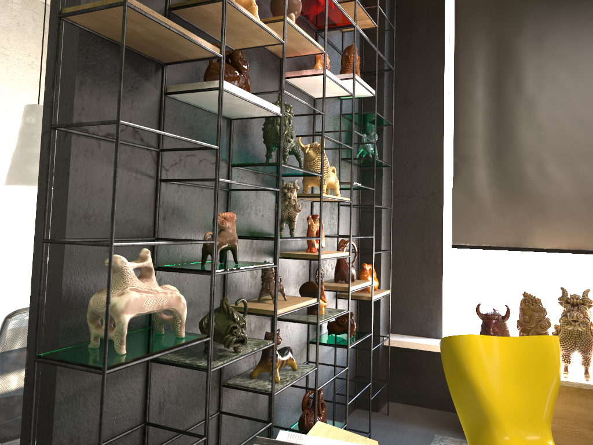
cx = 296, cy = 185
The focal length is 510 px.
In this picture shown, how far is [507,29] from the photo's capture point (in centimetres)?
413

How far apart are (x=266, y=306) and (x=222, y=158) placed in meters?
0.71

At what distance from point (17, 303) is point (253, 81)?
155cm

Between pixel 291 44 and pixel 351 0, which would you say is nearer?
pixel 291 44

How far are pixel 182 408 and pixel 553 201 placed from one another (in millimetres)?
3109

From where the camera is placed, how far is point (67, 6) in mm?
1648

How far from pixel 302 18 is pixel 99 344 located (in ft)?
7.53

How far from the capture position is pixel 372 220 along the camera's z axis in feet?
13.7

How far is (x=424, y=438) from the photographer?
11.7ft

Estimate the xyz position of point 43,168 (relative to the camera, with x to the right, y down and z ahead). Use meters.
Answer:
(-0.78, -0.05, 1.57)

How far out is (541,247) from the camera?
154 inches

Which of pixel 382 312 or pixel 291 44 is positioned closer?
pixel 291 44

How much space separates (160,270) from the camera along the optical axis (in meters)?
1.92

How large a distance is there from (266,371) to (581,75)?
3.23 meters

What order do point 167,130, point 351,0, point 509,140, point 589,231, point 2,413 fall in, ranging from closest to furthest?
point 2,413 < point 167,130 < point 351,0 < point 589,231 < point 509,140

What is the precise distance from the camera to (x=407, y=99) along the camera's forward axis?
4.44 meters

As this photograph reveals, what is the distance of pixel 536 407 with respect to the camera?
8.81ft

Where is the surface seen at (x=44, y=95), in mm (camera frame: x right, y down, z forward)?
(-775, -277, 1578)

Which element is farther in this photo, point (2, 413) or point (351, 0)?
point (351, 0)

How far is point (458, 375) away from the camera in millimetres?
2749

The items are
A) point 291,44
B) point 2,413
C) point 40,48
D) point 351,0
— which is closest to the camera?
point 2,413

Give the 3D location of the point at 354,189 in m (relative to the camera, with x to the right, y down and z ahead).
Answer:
(0.42, 0.03, 3.71)

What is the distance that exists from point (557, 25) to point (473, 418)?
2986 millimetres
